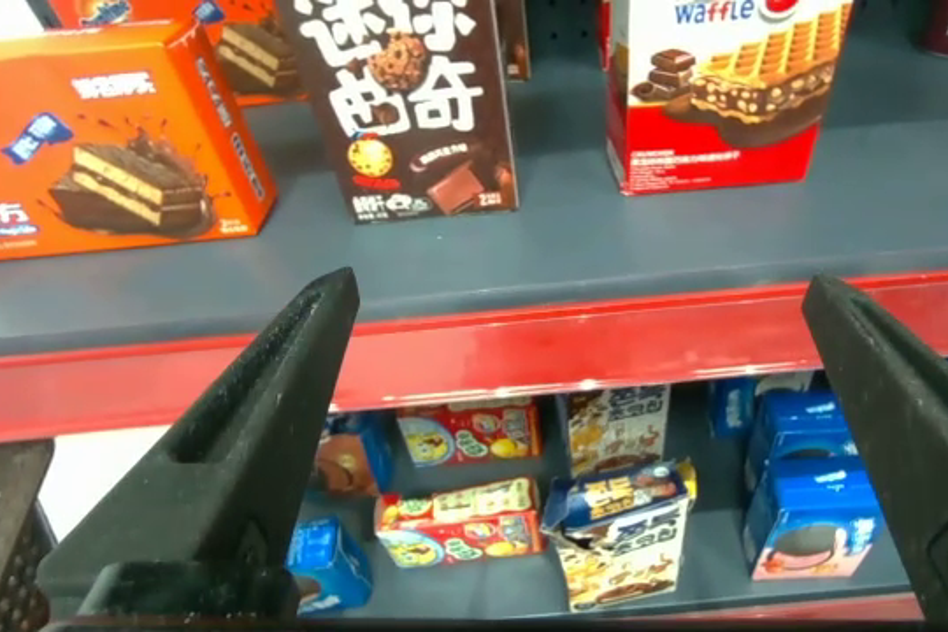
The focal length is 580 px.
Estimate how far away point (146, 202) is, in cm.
29.4
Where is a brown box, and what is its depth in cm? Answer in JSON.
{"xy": [401, 64], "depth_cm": 25.1}
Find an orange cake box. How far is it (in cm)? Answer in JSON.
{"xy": [120, 165], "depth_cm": 27.9}
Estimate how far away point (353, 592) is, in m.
0.54
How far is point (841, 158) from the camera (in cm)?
32.6
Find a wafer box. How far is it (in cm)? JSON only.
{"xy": [720, 71], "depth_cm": 26.4}
